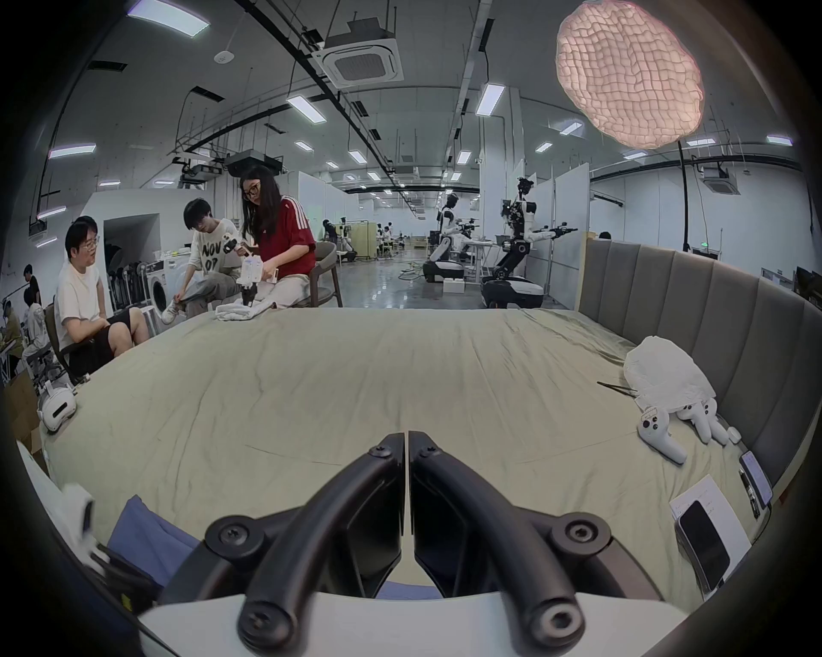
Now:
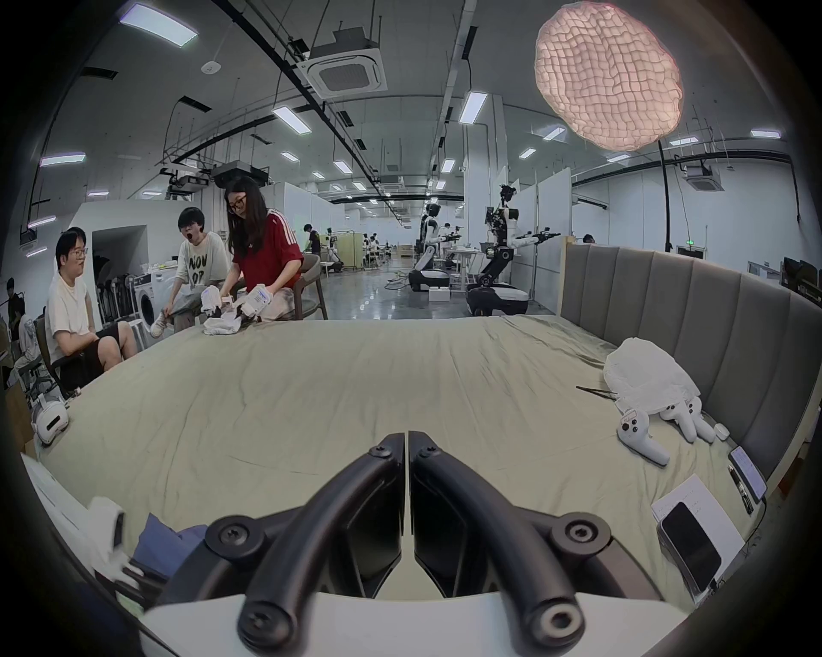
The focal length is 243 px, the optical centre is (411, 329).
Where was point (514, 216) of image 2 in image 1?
[531, 209]
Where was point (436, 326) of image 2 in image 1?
[457, 316]
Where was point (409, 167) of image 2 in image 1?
[424, 158]
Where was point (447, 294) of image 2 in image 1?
[461, 286]
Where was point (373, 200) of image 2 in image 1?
[387, 191]
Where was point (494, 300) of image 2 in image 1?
[510, 293]
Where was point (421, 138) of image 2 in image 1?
[437, 129]
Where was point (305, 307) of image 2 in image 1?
[320, 294]
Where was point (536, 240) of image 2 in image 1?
[553, 235]
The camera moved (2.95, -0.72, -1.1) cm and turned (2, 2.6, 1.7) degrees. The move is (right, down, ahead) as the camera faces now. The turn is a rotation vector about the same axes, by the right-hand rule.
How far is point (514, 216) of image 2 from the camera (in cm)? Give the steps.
In image 1: (531, 209)
Lens distortion: too large to triangulate
Depth by eye ≈ 215.3 cm
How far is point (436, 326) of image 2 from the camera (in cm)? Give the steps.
In image 1: (457, 316)
Lens distortion: small
Corrected for the turn = (457, 316) rotated by (-2, -2.6, -1.7) degrees = (445, 323)
Parallax in x = 445 - 436 = 9 px, too small to triangulate
Depth by eye ≈ 91.5 cm
